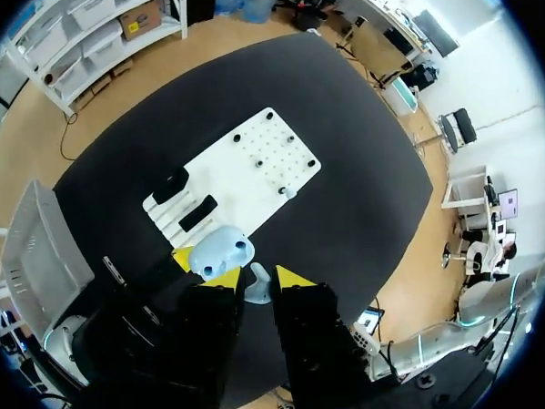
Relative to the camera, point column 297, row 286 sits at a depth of 4 inches.
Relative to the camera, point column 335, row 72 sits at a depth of 17 inches.
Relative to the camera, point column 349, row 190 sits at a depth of 15 inches.
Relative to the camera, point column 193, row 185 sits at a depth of 12 inches.
